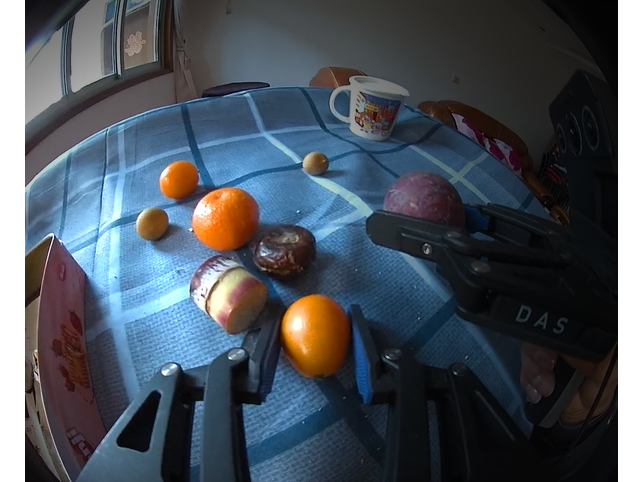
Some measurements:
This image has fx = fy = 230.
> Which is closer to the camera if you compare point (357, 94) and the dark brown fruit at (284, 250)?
the dark brown fruit at (284, 250)
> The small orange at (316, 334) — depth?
9.0 centimeters
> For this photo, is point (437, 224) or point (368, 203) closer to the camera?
point (437, 224)
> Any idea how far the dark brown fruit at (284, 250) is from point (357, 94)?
29.3 centimeters
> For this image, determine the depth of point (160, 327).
10.8 centimeters
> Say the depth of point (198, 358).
10.2 centimeters
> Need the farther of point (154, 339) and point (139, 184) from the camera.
point (139, 184)
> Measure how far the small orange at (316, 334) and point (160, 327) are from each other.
9.5 centimeters
